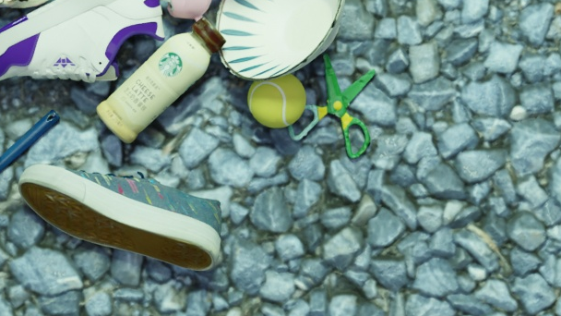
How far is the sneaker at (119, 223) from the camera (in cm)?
94.9
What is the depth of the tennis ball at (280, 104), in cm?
95.3
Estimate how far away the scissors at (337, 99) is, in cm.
98.0
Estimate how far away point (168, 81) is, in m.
0.924
